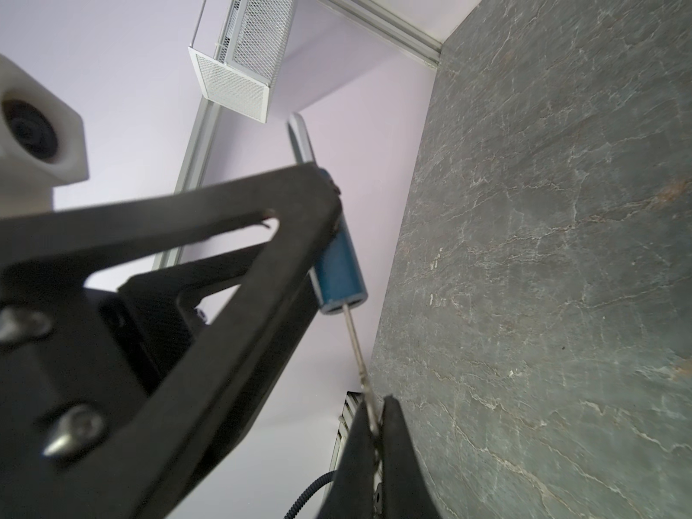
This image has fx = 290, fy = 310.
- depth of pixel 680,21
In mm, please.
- 176 millimeters, roughly.
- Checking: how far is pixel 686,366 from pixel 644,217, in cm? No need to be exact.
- About 9 centimeters.
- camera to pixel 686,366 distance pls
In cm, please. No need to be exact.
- Roughly 14 centimeters from the viewpoint.
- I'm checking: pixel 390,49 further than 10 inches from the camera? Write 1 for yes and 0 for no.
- 1
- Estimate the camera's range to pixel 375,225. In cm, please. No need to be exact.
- About 62 centimeters.
